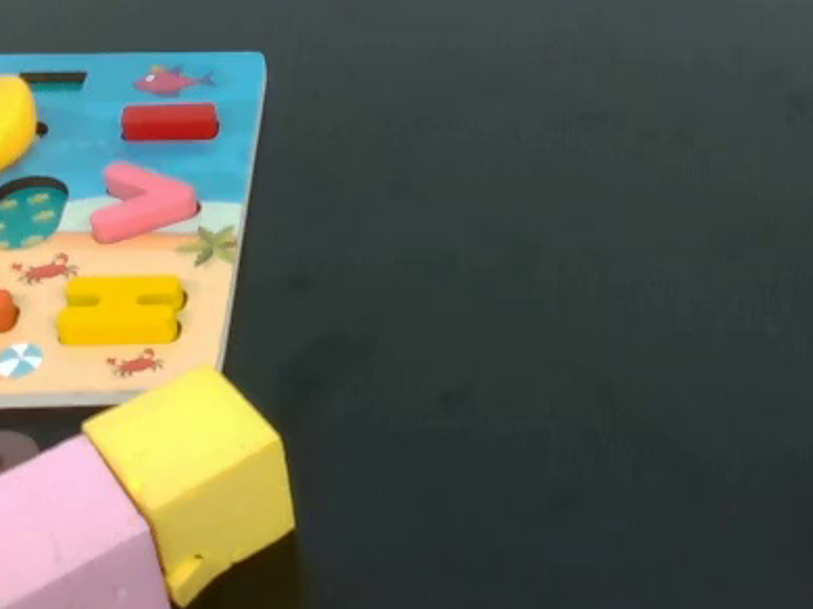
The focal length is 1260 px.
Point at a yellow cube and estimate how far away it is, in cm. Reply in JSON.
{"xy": [194, 472], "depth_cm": 28.3}
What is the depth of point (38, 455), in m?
0.315
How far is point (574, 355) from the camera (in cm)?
35.1
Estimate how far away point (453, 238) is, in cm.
38.9
